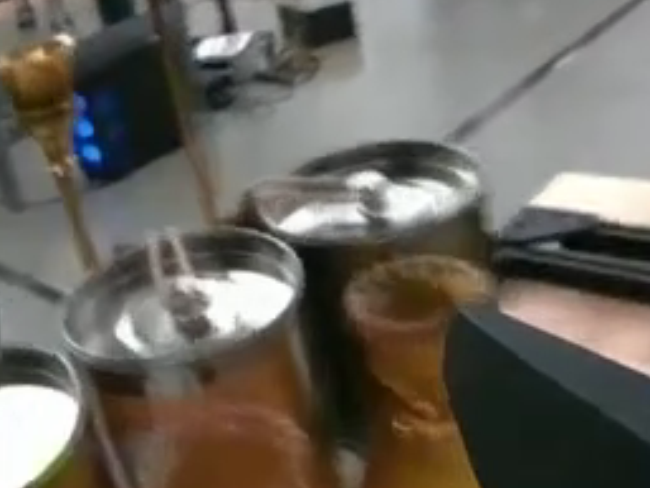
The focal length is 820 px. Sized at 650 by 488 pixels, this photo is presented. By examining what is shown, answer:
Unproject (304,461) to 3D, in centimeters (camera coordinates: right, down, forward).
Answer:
(-0.5, 4.8, 18.6)

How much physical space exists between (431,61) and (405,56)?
191 millimetres

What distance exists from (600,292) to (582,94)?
2.692m

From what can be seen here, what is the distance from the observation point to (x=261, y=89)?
3898 millimetres

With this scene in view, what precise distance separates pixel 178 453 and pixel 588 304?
50.7 centimetres

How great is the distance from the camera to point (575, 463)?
0.086m

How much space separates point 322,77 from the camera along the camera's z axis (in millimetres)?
3928

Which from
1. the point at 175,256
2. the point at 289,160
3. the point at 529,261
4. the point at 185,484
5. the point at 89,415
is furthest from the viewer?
the point at 289,160

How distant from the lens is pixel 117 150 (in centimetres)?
325.5

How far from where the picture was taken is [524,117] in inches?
121.57

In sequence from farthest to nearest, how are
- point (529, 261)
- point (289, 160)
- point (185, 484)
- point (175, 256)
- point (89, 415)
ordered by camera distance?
1. point (289, 160)
2. point (529, 261)
3. point (175, 256)
4. point (89, 415)
5. point (185, 484)

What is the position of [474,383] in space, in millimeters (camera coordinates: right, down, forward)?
(17, 17, 105)

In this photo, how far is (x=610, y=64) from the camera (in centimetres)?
339.3

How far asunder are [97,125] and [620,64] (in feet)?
6.673

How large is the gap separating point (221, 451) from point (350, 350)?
0.308 ft

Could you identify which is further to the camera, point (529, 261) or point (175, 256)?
point (529, 261)

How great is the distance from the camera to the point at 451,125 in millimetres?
3142

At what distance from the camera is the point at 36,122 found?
27.8 centimetres

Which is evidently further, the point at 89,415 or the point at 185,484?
the point at 89,415

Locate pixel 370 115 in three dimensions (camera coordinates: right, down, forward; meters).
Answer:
(0.167, -0.520, 3.383)

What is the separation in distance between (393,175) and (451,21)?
4232 millimetres

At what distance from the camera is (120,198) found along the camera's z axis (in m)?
3.056

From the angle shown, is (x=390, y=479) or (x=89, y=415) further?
(x=390, y=479)
